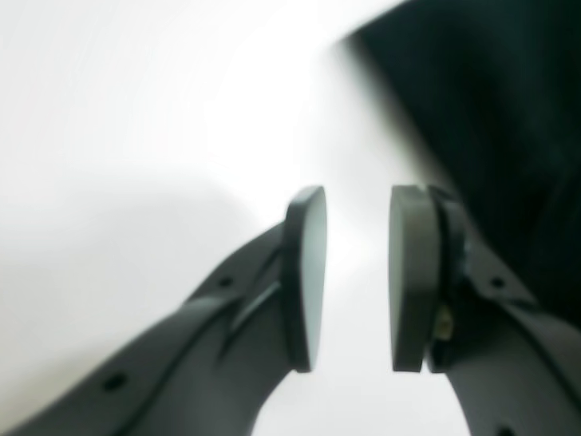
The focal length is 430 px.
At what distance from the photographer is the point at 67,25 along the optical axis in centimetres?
22.8

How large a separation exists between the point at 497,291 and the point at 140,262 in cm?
15.4

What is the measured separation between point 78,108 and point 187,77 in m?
0.049

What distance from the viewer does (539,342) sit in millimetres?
62

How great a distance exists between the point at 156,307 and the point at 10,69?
0.430ft

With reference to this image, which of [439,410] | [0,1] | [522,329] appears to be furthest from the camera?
[0,1]

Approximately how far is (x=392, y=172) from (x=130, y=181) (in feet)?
0.374

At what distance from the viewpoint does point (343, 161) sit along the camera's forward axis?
0.198 meters

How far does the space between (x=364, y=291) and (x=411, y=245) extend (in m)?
0.097

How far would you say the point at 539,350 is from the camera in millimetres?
60

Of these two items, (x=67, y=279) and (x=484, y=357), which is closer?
(x=484, y=357)

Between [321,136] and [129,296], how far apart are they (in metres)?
0.106

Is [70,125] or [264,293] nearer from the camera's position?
[264,293]

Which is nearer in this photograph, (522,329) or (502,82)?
(522,329)

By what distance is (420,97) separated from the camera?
0.202 m

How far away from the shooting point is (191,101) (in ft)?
0.695

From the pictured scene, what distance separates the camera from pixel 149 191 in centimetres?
20.1

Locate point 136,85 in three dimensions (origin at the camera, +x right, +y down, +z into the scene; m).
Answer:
(-0.068, -0.060, 0.216)

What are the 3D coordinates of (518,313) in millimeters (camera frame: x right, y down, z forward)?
(39, 17, 69)

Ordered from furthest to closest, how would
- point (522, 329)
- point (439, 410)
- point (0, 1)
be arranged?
1. point (0, 1)
2. point (439, 410)
3. point (522, 329)

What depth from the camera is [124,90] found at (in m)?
0.216

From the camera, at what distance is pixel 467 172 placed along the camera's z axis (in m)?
0.185

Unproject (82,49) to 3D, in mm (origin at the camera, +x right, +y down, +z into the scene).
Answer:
(-94, -78, 224)
